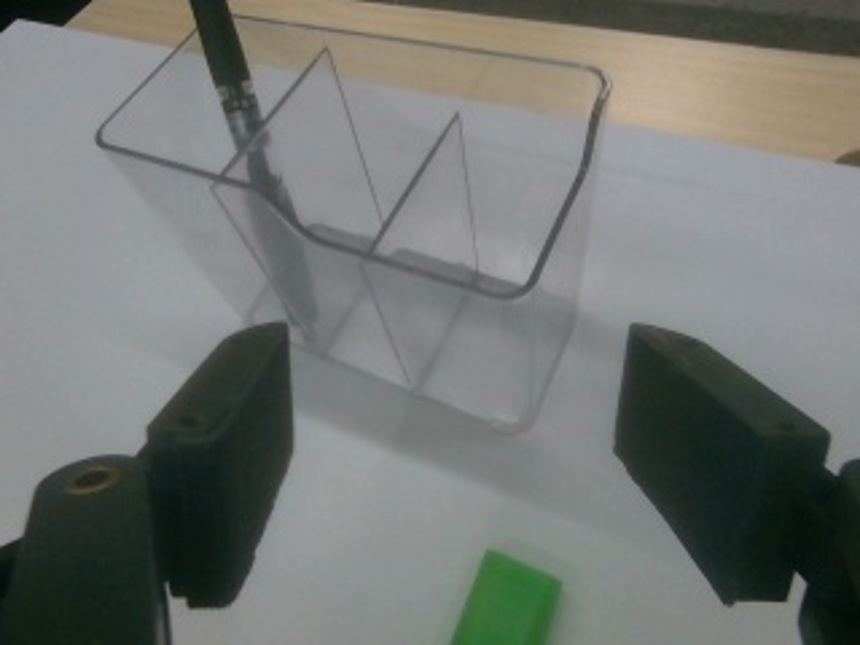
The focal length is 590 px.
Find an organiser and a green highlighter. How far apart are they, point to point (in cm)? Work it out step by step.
Organiser: at (436, 243), depth ≈ 17.7 cm
Green highlighter: at (514, 592), depth ≈ 16.5 cm
Difference in the image plane ≈ 10.3 cm
Depth difference = 17.7 - 16.5 = 1.2 cm
Straight-line distance = √(difference in the image plane² + depth difference²) = √(10.3² + 1.2²) = 10.4 cm
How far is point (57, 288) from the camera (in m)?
0.277
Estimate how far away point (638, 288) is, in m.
0.224
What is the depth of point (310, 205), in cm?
17.9
